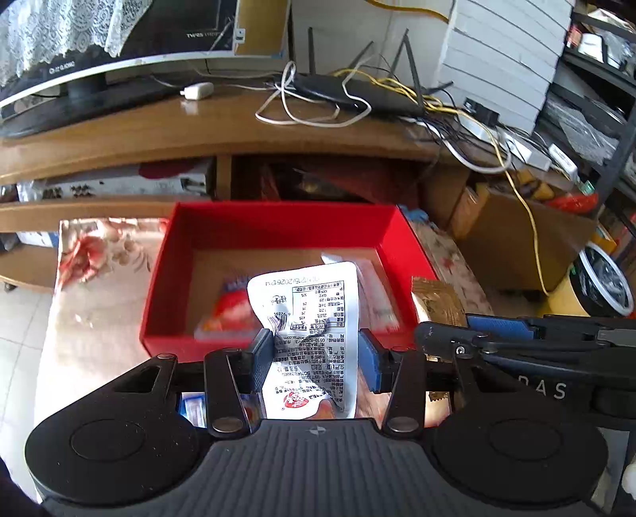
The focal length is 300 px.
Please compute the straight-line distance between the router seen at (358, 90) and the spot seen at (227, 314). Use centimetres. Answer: 45.9 centimetres
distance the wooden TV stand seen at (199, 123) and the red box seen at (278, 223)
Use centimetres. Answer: 18.3 centimetres
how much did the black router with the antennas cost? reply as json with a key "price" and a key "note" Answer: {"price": null, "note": "can't tell the price from the photo"}
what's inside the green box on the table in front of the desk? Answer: the box is red, and it has some packets in it
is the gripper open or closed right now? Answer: open, at least partly
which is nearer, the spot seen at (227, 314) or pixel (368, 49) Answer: the spot seen at (227, 314)
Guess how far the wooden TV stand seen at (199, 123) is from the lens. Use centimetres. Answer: 35.0 centimetres
